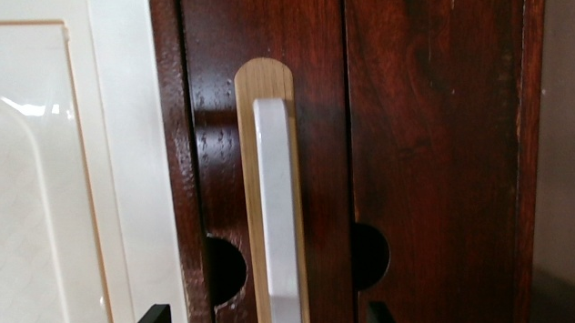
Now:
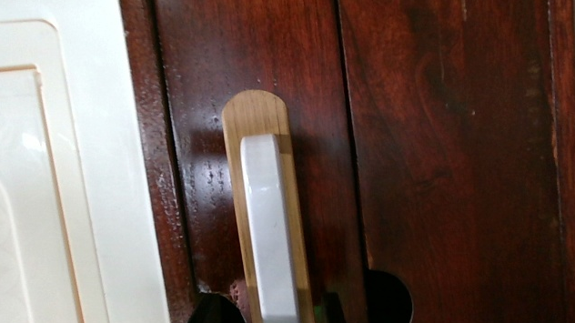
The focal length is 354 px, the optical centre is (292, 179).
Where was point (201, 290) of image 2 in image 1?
[208, 235]
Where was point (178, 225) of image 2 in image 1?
[191, 176]
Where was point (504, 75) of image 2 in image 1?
[482, 59]
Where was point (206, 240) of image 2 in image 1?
[215, 190]
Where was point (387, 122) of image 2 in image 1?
[379, 95]
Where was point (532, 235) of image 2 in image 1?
[493, 200]
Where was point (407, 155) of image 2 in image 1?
[394, 124]
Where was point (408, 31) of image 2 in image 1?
[403, 14]
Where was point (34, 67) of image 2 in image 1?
[62, 22]
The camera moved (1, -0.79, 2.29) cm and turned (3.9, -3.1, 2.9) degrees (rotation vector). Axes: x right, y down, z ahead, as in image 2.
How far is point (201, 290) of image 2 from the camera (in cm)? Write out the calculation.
Match in image 1: (208, 235)
Lens distortion: small
Without the rotation = (208, 235) rotated by (-3.9, 3.1, -2.9) degrees = (231, 263)
Parallax in x = 231 − 201 = 30 px
Pixels from centre = 231 − 292 = -61 px
Depth = (focal length × move right − pixels from centre × move ahead) ÷ parallax = (354 × 1 − (-61) × 2.29) ÷ 30 = (354 − (-139.69)) ÷ 30 = 493.69 ÷ 30 = 16.5 cm
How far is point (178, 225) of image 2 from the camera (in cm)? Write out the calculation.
Match in image 1: (191, 176)
Lens distortion: small
Without the rotation = (191, 176) rotated by (-3.9, 3.1, -2.9) degrees = (212, 205)
Parallax in x = 212 − 178 = 34 px
Pixels from centre = 212 − 292 = -80 px
Depth = (focal length × move right − pixels from centre × move ahead) ÷ parallax = (354 × 1 − (-80) × 2.29) ÷ 34 = (354 − (-183.2)) ÷ 34 = 537.2 ÷ 34 = 15.8 cm
